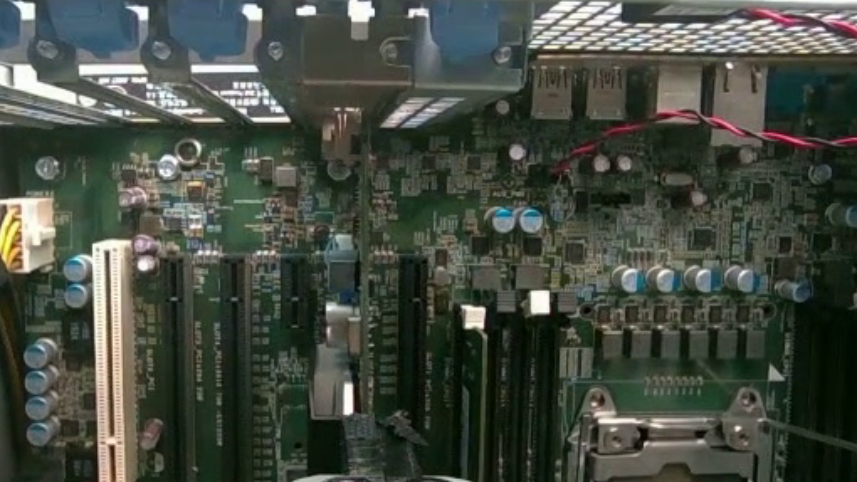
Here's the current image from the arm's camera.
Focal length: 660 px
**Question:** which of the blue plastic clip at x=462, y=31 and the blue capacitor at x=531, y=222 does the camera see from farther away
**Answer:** the blue capacitor

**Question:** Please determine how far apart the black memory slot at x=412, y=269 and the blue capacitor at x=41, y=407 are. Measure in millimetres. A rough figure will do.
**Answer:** 136 mm

